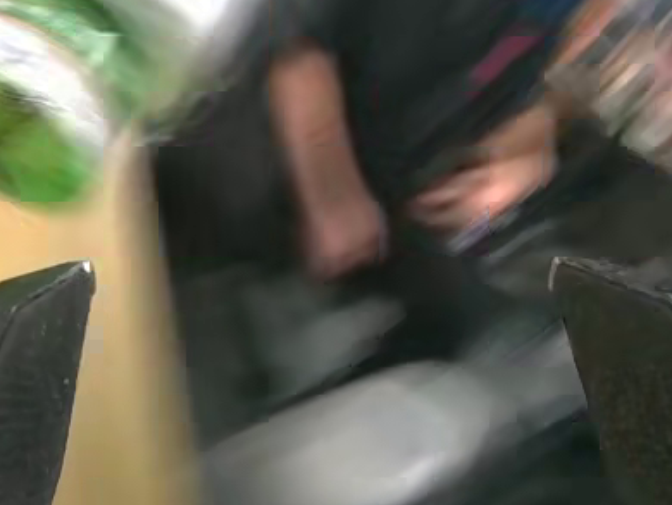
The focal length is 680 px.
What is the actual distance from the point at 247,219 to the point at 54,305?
880 mm

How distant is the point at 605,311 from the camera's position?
9.3 cm

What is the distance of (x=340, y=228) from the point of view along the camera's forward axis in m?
0.919

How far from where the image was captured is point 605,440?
0.095 m

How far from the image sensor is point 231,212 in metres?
0.959

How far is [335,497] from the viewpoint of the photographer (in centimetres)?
39.9

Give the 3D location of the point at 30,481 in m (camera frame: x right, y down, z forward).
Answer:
(-0.033, 0.025, 0.072)

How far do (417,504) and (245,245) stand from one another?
606mm

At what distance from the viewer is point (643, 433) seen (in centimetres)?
8.5

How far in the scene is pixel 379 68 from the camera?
35.04 inches

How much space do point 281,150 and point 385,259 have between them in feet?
0.665

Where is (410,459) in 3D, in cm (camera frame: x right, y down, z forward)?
(4.3, 12.1, 41.4)

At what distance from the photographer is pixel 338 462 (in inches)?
16.27

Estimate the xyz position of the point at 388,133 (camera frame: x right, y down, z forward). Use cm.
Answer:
(6.8, -16.2, 92.7)

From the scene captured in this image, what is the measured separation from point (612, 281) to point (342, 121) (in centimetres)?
86.7

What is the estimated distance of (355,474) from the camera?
406 mm

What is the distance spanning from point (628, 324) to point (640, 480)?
1.8cm

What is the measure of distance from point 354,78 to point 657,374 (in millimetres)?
878
